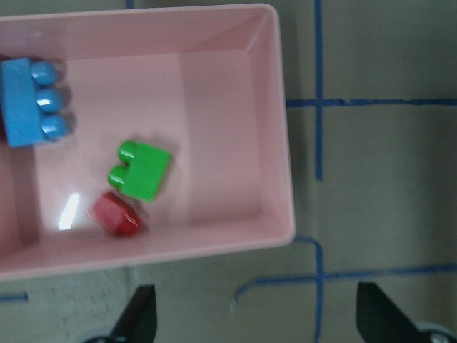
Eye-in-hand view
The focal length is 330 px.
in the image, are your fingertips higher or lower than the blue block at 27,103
lower
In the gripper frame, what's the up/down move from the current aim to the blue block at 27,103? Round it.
up: 0.11 m
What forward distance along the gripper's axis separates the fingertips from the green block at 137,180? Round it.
roughly 0.22 m
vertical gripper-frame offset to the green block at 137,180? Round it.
up: 0.02 m
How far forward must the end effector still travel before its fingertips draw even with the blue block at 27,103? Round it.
roughly 0.22 m
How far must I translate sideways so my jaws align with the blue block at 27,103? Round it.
left: 0.24 m
